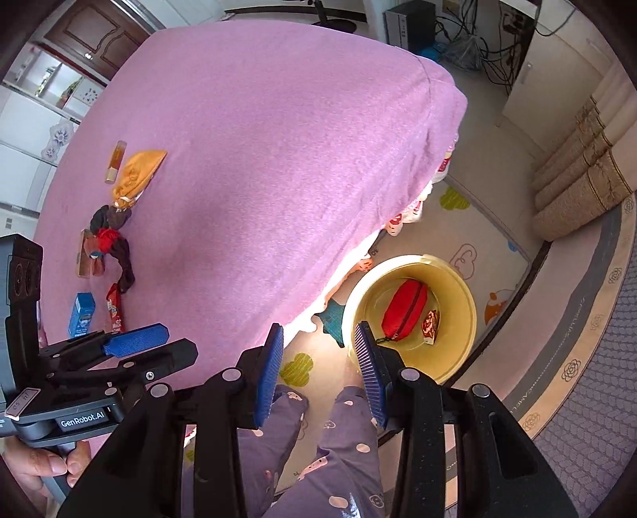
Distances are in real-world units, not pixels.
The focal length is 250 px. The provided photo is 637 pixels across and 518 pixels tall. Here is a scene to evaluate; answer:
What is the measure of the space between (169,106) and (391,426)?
2.127 feet

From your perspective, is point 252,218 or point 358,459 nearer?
point 252,218

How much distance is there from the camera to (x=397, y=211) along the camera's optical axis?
41.8 centimetres

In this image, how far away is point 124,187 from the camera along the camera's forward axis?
0.340m

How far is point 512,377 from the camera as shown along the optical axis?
1.142ft

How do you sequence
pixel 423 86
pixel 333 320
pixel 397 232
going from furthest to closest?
pixel 333 320
pixel 397 232
pixel 423 86

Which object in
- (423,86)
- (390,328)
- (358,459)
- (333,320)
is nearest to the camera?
(423,86)

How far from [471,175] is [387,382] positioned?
892 millimetres

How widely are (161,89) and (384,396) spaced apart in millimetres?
785

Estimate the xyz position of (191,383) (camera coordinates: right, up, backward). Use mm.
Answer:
(-200, -186, -322)

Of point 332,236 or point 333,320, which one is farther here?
point 333,320

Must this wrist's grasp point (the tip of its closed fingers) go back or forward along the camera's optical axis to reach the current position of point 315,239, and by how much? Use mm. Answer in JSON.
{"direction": "forward", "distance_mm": 157}

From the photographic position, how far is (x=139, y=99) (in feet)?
1.565

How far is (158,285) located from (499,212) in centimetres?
96.5

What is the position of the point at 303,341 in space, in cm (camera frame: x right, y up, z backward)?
(-4.3, -24.4, -78.2)

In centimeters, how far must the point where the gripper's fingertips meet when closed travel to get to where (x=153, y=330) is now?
14.5

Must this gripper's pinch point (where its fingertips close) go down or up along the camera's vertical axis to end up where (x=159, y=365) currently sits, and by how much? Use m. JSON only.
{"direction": "down", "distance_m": 0.019}

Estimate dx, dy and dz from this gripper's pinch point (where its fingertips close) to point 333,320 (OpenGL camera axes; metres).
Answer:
(0.051, -0.131, -0.636)

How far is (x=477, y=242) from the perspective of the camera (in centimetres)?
67.2

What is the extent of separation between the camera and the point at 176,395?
6.4 centimetres

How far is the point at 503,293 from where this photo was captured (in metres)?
0.627

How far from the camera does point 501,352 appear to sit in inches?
18.73

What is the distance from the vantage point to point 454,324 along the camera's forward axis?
0.535 metres

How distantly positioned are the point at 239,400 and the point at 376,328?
2.261 feet

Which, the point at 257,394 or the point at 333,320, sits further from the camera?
the point at 333,320

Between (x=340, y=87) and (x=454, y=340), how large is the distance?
1.850ft

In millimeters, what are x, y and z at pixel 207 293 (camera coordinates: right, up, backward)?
(-142, -34, -294)
